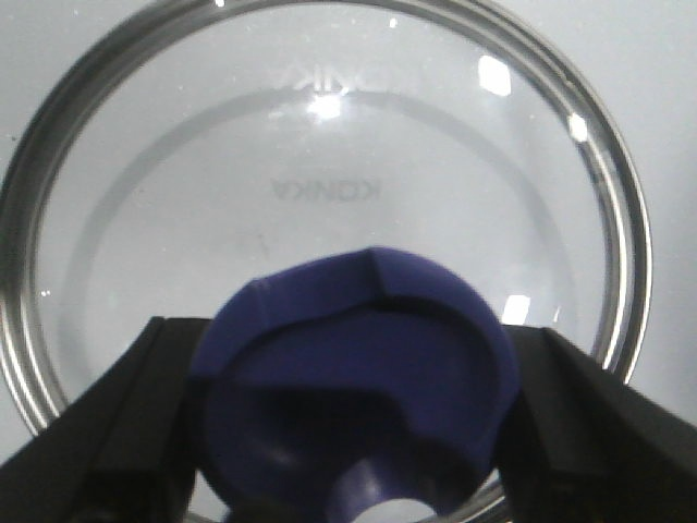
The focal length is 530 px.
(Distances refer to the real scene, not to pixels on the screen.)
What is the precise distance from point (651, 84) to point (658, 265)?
2.35 inches

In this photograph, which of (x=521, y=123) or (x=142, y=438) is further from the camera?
(x=521, y=123)

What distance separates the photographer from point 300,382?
0.081 m

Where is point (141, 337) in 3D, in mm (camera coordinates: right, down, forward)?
(-38, 18, 97)

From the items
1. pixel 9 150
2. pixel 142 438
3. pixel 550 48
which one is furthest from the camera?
pixel 9 150

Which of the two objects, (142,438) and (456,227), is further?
(456,227)

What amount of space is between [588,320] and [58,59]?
18.8cm

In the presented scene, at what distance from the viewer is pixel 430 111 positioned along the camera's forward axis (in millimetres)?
169

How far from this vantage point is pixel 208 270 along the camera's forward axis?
173 mm

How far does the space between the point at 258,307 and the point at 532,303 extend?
0.129 meters

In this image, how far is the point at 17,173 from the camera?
131 millimetres

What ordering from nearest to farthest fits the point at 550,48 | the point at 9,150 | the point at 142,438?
the point at 142,438
the point at 550,48
the point at 9,150

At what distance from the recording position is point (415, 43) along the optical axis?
6.47 inches

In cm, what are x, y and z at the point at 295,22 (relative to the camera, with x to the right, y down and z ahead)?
(-1.6, -6.4, 16.1)

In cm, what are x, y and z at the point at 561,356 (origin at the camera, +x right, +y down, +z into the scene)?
(3.8, 2.1, 9.6)

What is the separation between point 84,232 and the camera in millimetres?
168

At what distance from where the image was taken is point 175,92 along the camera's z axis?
162 millimetres

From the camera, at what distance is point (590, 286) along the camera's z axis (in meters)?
0.183

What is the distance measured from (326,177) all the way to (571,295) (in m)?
0.092

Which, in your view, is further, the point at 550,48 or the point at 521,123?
the point at 521,123

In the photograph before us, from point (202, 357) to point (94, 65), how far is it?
0.086m

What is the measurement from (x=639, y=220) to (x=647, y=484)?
8.7 cm

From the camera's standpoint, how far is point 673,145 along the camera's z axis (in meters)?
0.176
